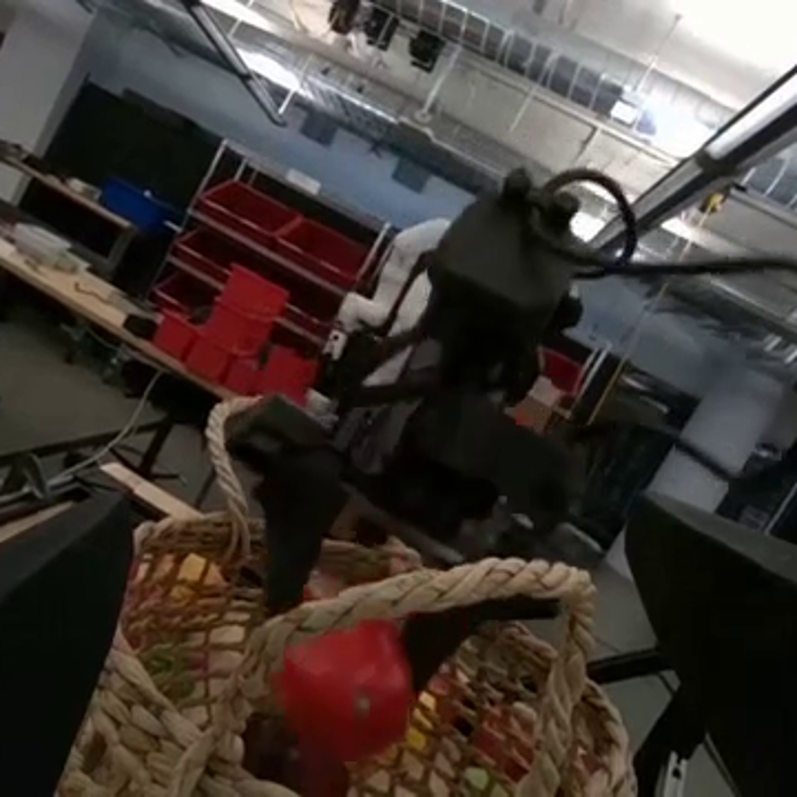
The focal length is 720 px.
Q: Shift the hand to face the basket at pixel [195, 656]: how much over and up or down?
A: 96 mm to the left and 254 mm down.
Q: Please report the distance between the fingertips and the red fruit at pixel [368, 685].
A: About 207 mm.
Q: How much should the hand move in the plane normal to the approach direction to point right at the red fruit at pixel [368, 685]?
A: 6 mm to the right and 152 mm down.
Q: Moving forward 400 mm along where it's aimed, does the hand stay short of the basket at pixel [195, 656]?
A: No.
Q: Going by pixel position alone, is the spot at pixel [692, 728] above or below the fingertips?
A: Below.
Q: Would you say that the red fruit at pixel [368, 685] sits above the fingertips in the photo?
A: No.
